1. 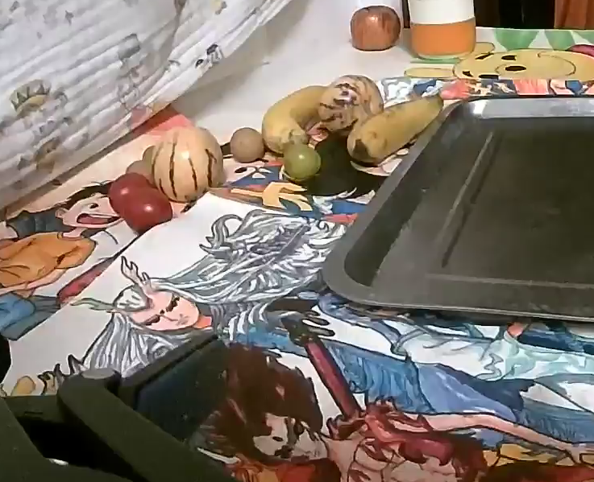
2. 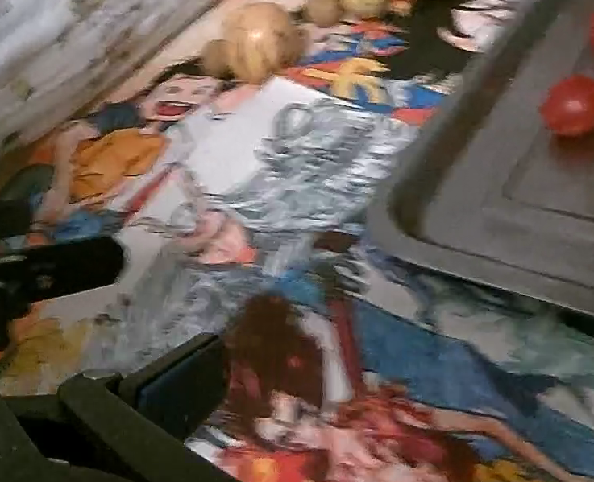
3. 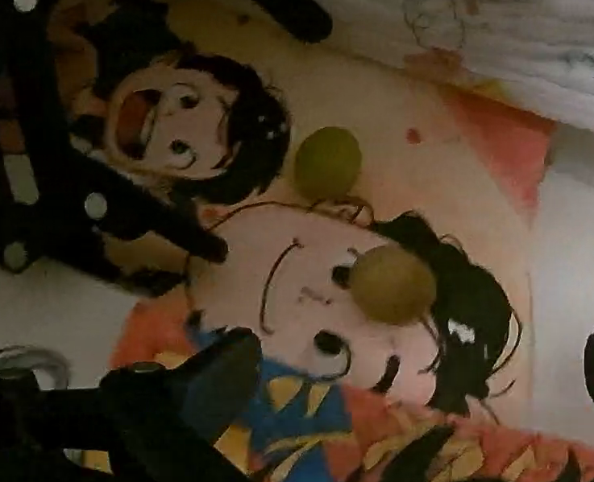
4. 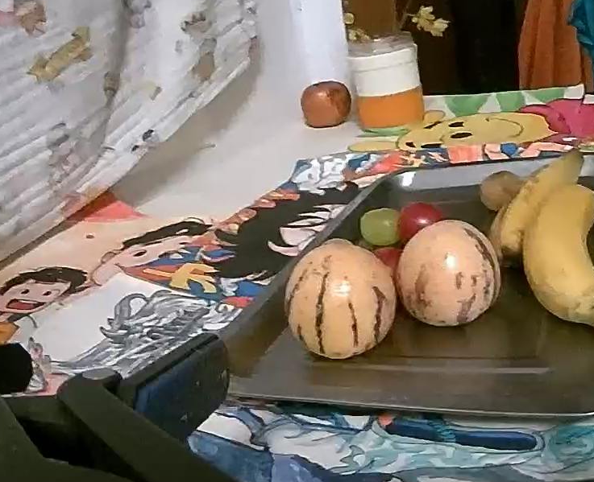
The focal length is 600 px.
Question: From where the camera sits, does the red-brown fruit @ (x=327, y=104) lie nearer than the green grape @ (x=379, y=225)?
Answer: Nope

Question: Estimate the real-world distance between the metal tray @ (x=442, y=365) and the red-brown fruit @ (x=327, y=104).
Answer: That's roughly 0.546 m.

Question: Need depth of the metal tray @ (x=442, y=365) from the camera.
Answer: Somewhere near 0.257 m.

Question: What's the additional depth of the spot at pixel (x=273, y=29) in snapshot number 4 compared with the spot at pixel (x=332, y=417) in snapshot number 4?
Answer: The spot at pixel (x=273, y=29) in snapshot number 4 sits 0.518 m further back.

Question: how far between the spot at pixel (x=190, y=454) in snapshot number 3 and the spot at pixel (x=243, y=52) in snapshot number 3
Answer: Looks like 0.215 m.

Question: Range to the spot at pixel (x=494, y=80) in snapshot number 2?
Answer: Looks like 0.299 m.

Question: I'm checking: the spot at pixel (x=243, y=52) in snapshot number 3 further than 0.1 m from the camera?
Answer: Yep

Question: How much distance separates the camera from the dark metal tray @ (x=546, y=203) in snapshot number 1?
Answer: That's 0.334 m.

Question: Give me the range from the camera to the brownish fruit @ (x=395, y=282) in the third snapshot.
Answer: 0.219 m.

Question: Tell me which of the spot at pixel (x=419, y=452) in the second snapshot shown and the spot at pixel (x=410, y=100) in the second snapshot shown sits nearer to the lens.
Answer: The spot at pixel (x=419, y=452) in the second snapshot shown is closer.

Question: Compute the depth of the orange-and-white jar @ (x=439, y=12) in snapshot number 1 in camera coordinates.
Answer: Around 0.645 m.

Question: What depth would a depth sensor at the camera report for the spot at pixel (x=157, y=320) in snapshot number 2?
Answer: About 0.272 m.

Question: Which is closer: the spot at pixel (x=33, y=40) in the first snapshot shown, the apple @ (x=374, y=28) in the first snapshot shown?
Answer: the spot at pixel (x=33, y=40) in the first snapshot shown

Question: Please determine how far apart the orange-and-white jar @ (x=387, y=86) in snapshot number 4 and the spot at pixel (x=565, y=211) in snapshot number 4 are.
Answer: roughly 0.410 m

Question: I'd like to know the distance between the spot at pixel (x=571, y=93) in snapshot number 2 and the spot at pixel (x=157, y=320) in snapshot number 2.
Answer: Roughly 0.217 m in a straight line.

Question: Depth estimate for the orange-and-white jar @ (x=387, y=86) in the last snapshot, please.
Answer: Approximately 0.668 m.

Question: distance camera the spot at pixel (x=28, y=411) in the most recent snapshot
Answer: Somewhere near 0.082 m.

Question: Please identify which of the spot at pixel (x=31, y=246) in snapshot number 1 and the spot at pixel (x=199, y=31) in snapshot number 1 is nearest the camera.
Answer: The nearer one is the spot at pixel (x=31, y=246) in snapshot number 1.

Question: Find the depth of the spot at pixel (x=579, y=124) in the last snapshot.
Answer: Close to 0.559 m.

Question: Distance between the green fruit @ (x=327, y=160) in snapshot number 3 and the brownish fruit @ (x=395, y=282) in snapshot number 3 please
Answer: Looks like 0.058 m.

